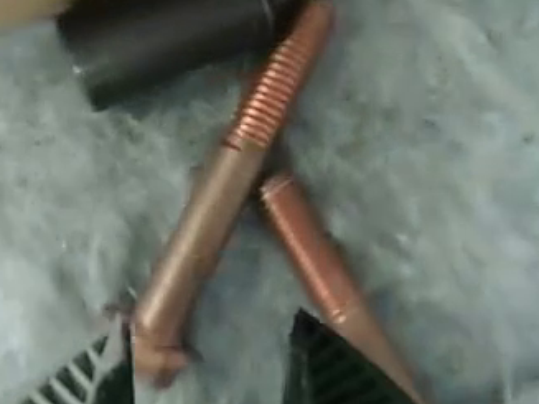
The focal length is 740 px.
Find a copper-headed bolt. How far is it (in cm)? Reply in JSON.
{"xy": [223, 187], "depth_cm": 13.4}
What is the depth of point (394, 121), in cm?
13.7
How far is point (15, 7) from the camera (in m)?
0.12
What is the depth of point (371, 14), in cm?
13.5
